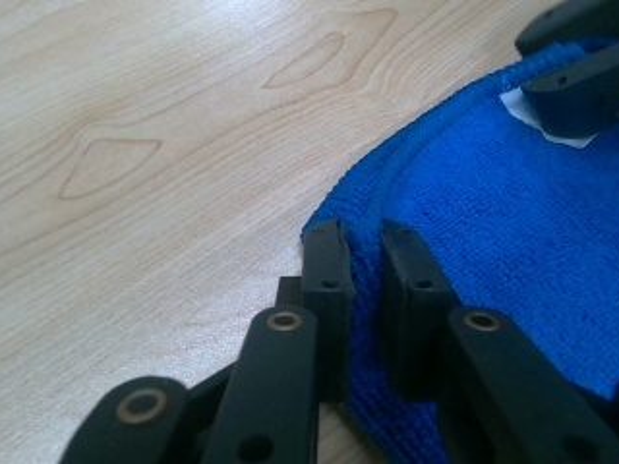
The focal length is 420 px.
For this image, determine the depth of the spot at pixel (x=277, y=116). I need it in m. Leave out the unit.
0.132
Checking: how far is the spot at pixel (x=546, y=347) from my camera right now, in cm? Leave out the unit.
9.4
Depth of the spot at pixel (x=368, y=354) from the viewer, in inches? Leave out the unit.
3.4
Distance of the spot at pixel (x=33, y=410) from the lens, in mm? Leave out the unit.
95
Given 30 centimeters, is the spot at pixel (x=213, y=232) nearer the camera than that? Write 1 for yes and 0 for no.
1
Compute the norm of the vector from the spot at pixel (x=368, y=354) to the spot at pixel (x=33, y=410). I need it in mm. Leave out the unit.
77
